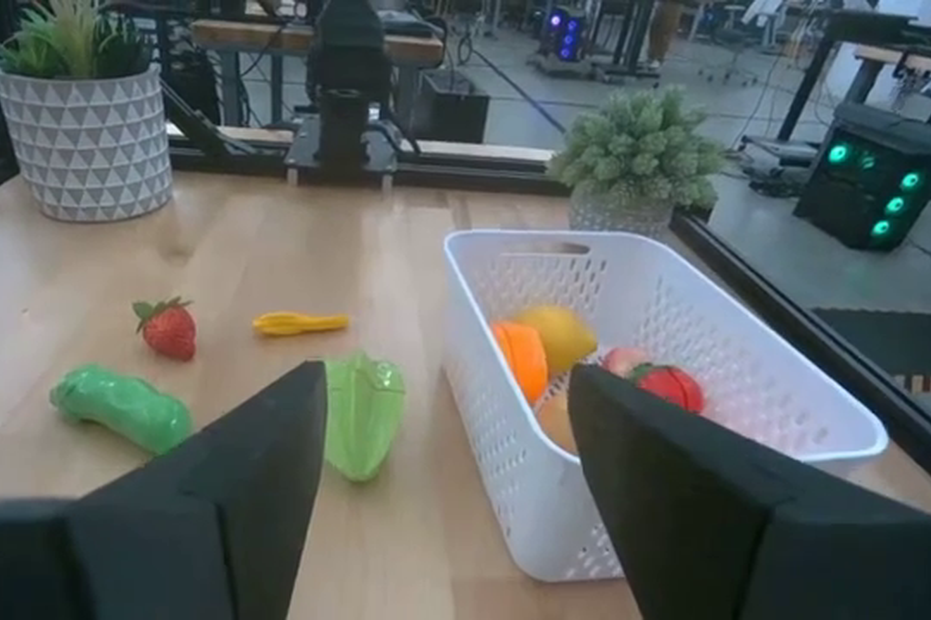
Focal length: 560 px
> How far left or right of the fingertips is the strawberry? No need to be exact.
About 150 mm to the left, I think.
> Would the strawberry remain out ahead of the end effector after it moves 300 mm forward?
No
